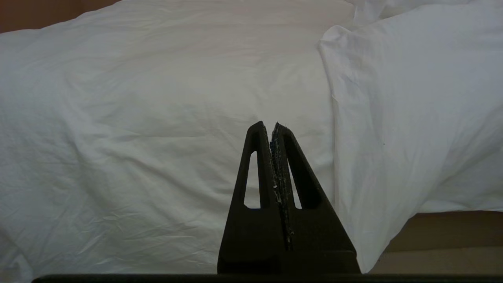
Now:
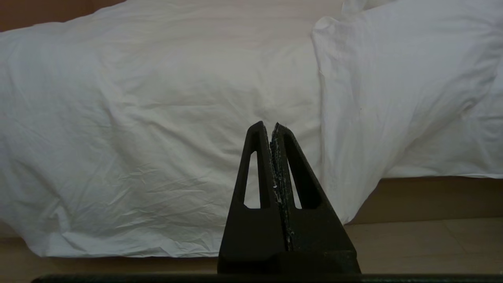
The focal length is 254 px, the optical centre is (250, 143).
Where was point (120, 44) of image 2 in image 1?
[95, 58]
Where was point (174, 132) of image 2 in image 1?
[156, 169]
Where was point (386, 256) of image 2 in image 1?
out of view
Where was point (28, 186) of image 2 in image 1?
out of view
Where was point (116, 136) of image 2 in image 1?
[85, 175]
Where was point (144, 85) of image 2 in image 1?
[119, 112]
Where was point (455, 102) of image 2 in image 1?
[498, 134]
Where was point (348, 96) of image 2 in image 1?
[368, 128]
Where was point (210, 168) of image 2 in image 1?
[200, 210]
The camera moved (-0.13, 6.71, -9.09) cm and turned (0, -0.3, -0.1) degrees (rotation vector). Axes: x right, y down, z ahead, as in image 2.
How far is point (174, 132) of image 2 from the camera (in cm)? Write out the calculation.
Match in image 1: (156, 169)
Lens distortion: small
With the camera's turn undone = (156, 169) rotated by (0, 0.3, 0.1) degrees = (157, 169)
Disparity in y = 169 - 132 = 37 px
Pixels from centre = 169 - 143 = 26 px
Depth = (focal length × move down - pixels from centre × move ahead) / disparity = (254 × 6.71 - 26 × (-9.09)) / 37 = (1704.34 - (-236.34)) / 37 = 1940.68 / 37 = 52.5 cm
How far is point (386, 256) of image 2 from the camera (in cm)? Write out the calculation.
Match in image 1: out of view, so can't triangulate
Depth by eye ≈ 81.4 cm
